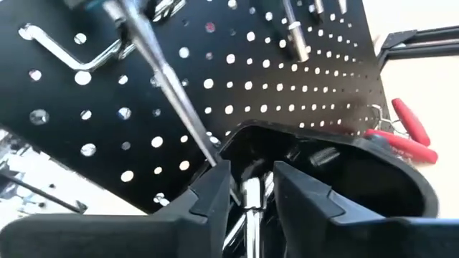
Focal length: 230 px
The gripper's vertical error to the bin @ (359, 178), expressed in its own frame, is 0.3 cm down.
The distance from the camera to the bin @ (359, 178) is 10.9 cm.
The left/right gap between the gripper fingers and the bin @ (359, 178) measures 5.1 cm to the right.
